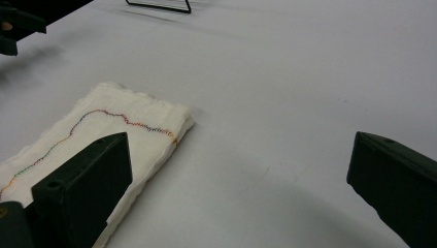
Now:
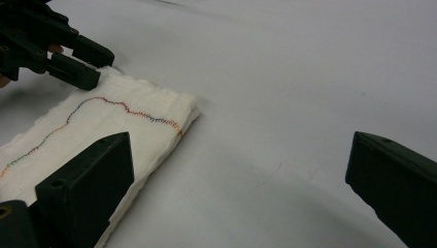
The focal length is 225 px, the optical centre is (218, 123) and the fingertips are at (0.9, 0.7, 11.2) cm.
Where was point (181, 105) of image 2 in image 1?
[176, 115]
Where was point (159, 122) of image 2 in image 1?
[155, 131]
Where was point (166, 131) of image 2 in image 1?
[162, 140]
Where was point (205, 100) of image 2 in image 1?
[200, 111]
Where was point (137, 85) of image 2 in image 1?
[136, 98]
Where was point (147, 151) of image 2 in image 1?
[145, 158]
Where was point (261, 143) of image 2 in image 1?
[251, 149]
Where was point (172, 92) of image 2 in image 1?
[168, 103]
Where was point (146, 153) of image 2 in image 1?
[144, 160]
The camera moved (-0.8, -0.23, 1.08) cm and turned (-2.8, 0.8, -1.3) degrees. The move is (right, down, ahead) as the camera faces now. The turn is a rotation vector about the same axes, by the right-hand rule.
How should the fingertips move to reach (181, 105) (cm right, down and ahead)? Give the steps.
Match in image 1: (176, 115)
Lens distortion: small
Corrected for the turn = (176, 115) rotated by (2.8, -0.8, 1.3) degrees = (173, 103)
Disparity in x = 173 - 181 = -8 px, too small to triangulate
Depth by eye ~ 16.8 cm
Right of the camera = (x - centre x) * depth / focal length = (181 - 218) * 16.8 / 225 = -2.8 cm
Down from the camera = (y - centre y) * depth / focal length = (105 - 123) * 16.8 / 225 = -1.3 cm
From the fingertips = (right, down, depth) - fingertips = (-2.8, -1.3, 16.8) - (0.9, 0.7, 11.2) = (-3.7, -2.0, 5.6) cm
Is that point where the fingertips would close? no
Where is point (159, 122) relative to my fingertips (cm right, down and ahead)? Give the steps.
Match in image 1: (155, 131)
Lens distortion: small
Corrected for the turn = (155, 131) rotated by (2.8, -0.8, 1.3) degrees = (152, 119)
Disparity in x = 152 - 159 = -7 px, too small to triangulate
Depth by eye ~ 16.2 cm
Right of the camera = (x - centre x) * depth / focal length = (159 - 218) * 16.2 / 225 = -4.2 cm
Down from the camera = (y - centre y) * depth / focal length = (122 - 123) * 16.2 / 225 = -0.1 cm
From the fingertips = (right, down, depth) - fingertips = (-4.2, -0.1, 16.2) - (0.9, 0.7, 11.2) = (-5.1, -0.8, 5.0) cm
Is that point where the fingertips would close? no
